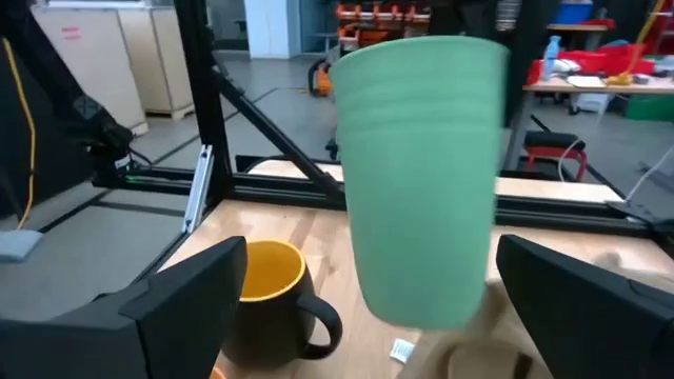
Can you tell how far the spot at pixel [204, 15] is from the camera?
About 49 cm.
Range to the spot at pixel [31, 112]?
About 199 cm.
Camera-to-spot at pixel [293, 84] range?
About 452 cm.
Which is closest to the camera between the spot at pixel [481, 81] and the spot at pixel [77, 38]?
The spot at pixel [481, 81].
